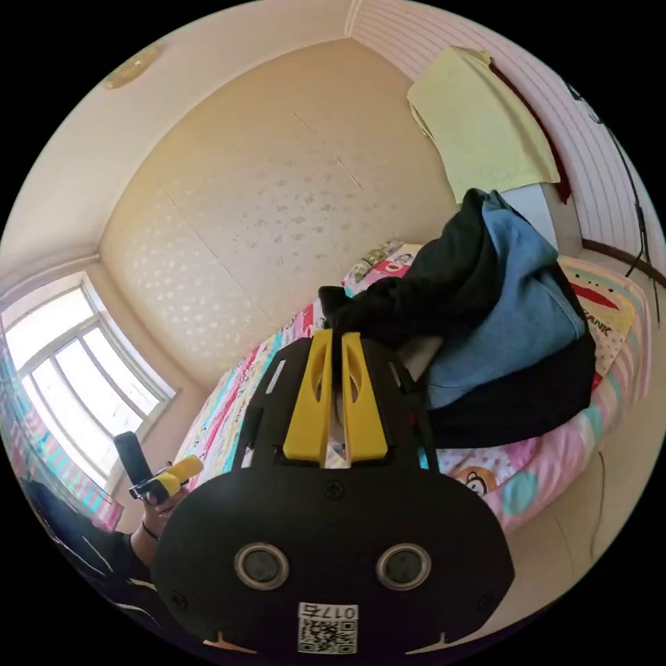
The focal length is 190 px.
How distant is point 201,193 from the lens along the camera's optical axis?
1176mm

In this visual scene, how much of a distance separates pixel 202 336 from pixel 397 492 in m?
2.275

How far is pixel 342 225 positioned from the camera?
1.441m

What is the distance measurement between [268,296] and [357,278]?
0.824 meters

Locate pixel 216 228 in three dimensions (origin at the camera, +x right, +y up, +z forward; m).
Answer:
(-1.032, 0.977, 1.356)

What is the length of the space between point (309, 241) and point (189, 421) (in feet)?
7.261

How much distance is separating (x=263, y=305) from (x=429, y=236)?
5.368 ft

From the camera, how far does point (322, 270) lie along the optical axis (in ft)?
5.230

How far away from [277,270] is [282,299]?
0.862 feet

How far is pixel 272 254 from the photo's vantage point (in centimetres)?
151.2

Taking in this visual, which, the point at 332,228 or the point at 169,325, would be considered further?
the point at 169,325

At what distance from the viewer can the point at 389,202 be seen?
135.9 cm

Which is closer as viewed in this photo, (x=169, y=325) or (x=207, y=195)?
(x=207, y=195)

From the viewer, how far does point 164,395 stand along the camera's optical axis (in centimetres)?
172.0

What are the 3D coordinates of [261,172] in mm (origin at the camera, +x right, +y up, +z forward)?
(-593, 1381, 1182)

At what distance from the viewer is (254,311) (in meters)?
1.723

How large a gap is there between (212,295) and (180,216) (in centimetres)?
84.9

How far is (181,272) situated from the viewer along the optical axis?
149.9cm

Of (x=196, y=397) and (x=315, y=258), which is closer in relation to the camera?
(x=315, y=258)

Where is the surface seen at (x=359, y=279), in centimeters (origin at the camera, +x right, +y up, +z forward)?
(18.5, 43.5, 134.0)

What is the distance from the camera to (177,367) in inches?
76.09
